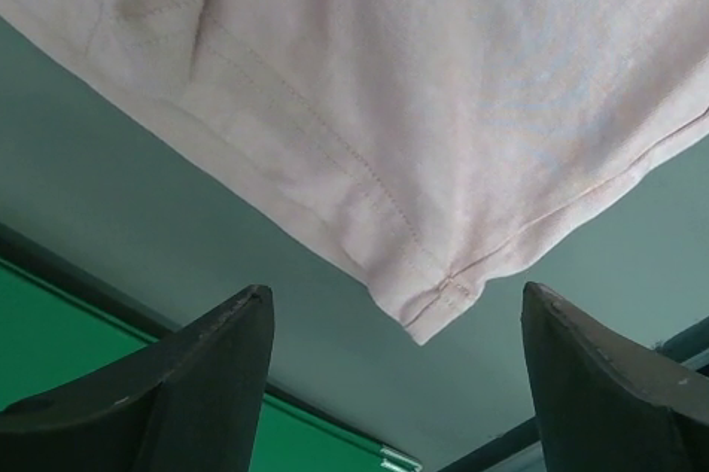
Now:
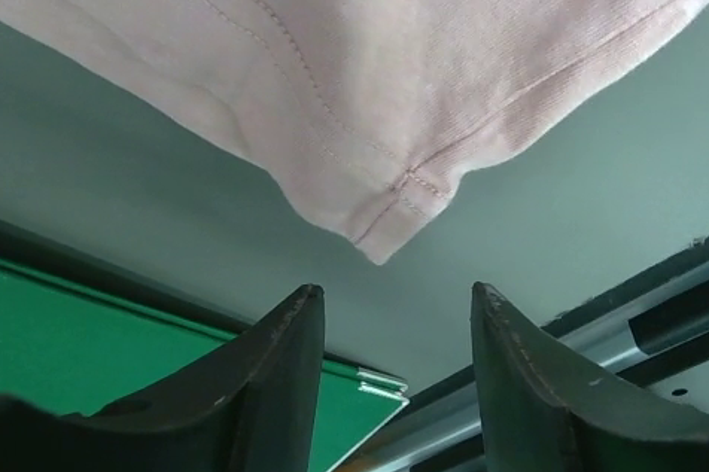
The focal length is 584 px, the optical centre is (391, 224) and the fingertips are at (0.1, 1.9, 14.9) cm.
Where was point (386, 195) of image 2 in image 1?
[432, 293]
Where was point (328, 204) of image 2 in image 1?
[391, 294]
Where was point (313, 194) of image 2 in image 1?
[380, 287]
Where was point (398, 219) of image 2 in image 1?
[439, 311]
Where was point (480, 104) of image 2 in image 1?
[502, 232]
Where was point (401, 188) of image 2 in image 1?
[443, 289]
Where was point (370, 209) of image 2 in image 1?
[419, 301]
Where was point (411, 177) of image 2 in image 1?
[451, 282]
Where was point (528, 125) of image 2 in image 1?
[533, 247]
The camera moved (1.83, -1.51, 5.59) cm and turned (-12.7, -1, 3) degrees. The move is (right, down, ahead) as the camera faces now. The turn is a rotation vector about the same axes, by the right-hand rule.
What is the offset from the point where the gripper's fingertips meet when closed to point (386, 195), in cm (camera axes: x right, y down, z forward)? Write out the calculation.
Same point in image 1: (432, 293)
Lens distortion: small
Corrected for the turn = (432, 293) rotated by (12.7, 1, -3) degrees = (442, 161)
Disparity in x = 442 - 386 = 56 px
Pixels from centre = 442 - 391 = 51 px
Depth = (focal length * move right - pixels from centre * move ahead) / disparity = (584 * 1.83 - 51 * 5.59) / 56 = (1068.72 - 285.09) / 56 = 783.63 / 56 = 14.0 cm
Right of the camera = (x - centre x) * depth / focal length = (386 - 391) * 14.0 / 584 = -0.1 cm
Down from the camera = (y - centre y) * depth / focal length = (195 - 224) * 14.0 / 584 = -0.7 cm
Offset = (right, down, depth) - fingertips = (-0.1, -0.7, 14.0) - (0.1, 1.9, 14.9) = (-0.2, -2.6, -0.9) cm
Between the fingers? no
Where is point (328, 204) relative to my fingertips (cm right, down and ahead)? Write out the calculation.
Same point in image 1: (391, 294)
Lens distortion: small
Corrected for the turn = (391, 294) rotated by (12.7, 1, -3) degrees = (401, 164)
Disparity in x = 401 - 328 = 73 px
Pixels from centre = 401 - 391 = 10 px
Depth = (focal length * move right - pixels from centre * move ahead) / disparity = (584 * 1.83 - 10 * 5.59) / 73 = (1068.72 - 55.9) / 73 = 1012.82 / 73 = 13.9 cm
Right of the camera = (x - centre x) * depth / focal length = (328 - 391) * 13.9 / 584 = -1.5 cm
Down from the camera = (y - centre y) * depth / focal length = (204 - 224) * 13.9 / 584 = -0.5 cm
Offset = (right, down, depth) - fingertips = (-1.5, -0.5, 13.9) - (0.1, 1.9, 14.9) = (-1.6, -2.4, -1.0) cm
Between the fingers? no
